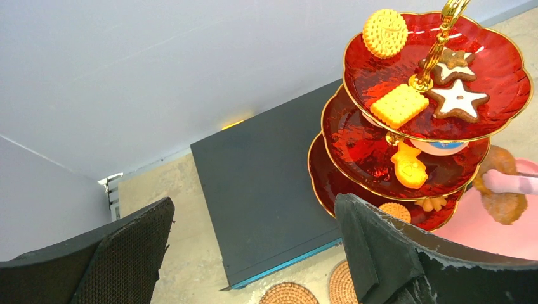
Which is nearer to us in this shot, the gold handle seen at (420,82) or the pink tray? the gold handle
What's the depth to the orange pastry seen at (410,168)? Round it. 13 in
